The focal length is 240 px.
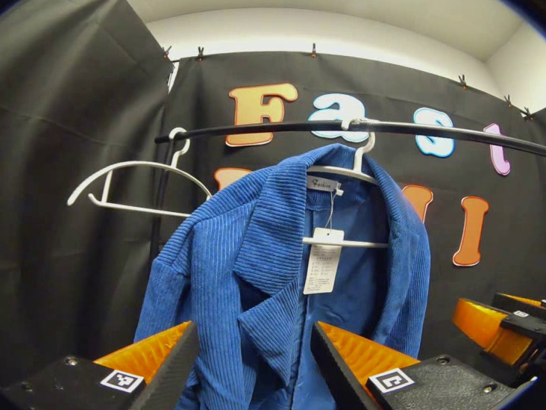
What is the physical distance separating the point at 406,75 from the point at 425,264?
0.958m

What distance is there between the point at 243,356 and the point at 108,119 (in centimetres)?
84.9

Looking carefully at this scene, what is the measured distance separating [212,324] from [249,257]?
0.250ft

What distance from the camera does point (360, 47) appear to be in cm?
85.1

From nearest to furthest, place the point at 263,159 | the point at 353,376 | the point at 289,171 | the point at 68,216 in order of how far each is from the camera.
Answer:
the point at 353,376
the point at 289,171
the point at 68,216
the point at 263,159

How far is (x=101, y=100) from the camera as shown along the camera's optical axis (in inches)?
22.18

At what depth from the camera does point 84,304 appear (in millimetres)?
522

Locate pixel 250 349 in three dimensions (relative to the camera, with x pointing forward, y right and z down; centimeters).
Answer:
(20.4, -2.0, 17.0)

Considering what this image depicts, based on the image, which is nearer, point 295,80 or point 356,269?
point 356,269

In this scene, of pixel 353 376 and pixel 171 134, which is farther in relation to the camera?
pixel 171 134

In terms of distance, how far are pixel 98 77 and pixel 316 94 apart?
802 millimetres

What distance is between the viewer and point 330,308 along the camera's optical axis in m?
0.303

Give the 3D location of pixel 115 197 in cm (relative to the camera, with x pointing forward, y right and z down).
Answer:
(70.7, -55.3, -3.3)

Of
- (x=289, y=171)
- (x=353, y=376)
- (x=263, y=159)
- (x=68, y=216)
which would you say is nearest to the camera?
(x=353, y=376)

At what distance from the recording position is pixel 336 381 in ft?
0.269

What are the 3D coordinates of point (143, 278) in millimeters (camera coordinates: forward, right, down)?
(811, -514, 333)

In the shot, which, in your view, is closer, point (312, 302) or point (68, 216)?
point (312, 302)

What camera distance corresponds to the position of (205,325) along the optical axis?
177mm

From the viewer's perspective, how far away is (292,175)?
0.215 metres

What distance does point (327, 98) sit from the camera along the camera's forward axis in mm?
815

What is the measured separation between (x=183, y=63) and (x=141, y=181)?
752mm

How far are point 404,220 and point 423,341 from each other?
88.3 centimetres

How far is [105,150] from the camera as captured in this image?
63.6cm
